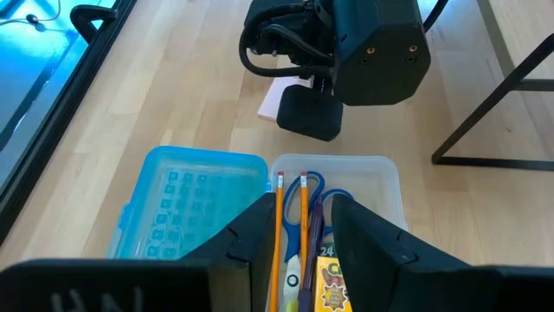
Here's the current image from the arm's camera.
Where along the depth axis is the point at (362, 268), counting from the camera (millimeters)? Tell me briefly. -> Roughly 76 mm from the viewpoint.
How much farther from the camera is the dark pen at (316, 230) than the yellow-green crayon box at (333, 282) (millimeters)? Tell me briefly. -> 43 mm, approximately.
In this picture, how far from the camera is the point at (283, 251) (millimeters)? Tell me briefly. -> About 286 mm.
Looking at this photo, what's the depth of the point at (362, 82) (millimeters)? Tell me briefly. -> Maybe 187 mm.
In this picture, how far from the camera is the point at (235, 146) (millimeters)? Tell me briefly. -> I'd say 362 mm.
In three-dimensional space, how far apart are the yellow-green crayon box at (333, 282) and the dark pen at (316, 230) (millimeters)? Tell me briefly. -> approx 56 mm
Give me the depth of the point at (107, 124). In millimeters, please. Tell me briefly. -> 393 mm, roughly.
Has the point at (207, 185) got more than 100 mm of space between it and the camera? -> Yep.
